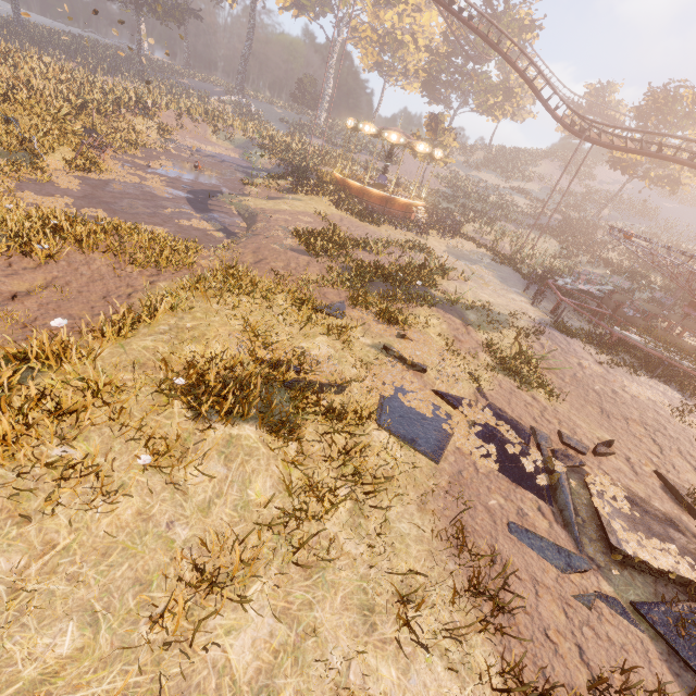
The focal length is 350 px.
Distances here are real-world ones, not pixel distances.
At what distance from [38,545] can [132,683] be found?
1566 mm

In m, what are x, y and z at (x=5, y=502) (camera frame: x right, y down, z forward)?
(-3.36, 1.52, 3.42)

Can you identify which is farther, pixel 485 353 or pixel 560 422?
pixel 485 353

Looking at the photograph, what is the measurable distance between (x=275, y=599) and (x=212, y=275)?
7.23 meters

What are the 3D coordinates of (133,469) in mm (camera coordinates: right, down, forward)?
(-2556, 1443, 4141)

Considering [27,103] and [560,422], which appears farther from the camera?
[27,103]

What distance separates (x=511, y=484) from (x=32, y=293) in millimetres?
9492

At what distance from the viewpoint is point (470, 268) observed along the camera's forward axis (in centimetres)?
1944

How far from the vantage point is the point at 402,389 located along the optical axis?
776cm

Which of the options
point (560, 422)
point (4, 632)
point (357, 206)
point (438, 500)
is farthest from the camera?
point (357, 206)

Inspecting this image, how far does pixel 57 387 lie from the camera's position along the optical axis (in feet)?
14.3

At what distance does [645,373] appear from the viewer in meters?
12.4

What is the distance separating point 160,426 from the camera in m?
4.73

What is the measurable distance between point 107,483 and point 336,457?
3072 mm

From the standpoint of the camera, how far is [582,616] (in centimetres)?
461

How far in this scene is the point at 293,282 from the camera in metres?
10.4

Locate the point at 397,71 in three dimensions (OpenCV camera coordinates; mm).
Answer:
(7763, -43419, 54594)

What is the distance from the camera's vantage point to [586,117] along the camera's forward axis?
24.0m

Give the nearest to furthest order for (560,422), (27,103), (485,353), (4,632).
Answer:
(4,632) → (560,422) → (485,353) → (27,103)

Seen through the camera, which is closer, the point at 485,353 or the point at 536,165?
the point at 485,353

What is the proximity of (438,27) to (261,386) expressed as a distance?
6849 cm

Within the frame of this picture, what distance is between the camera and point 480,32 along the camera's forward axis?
25312 millimetres

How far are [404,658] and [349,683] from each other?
64cm
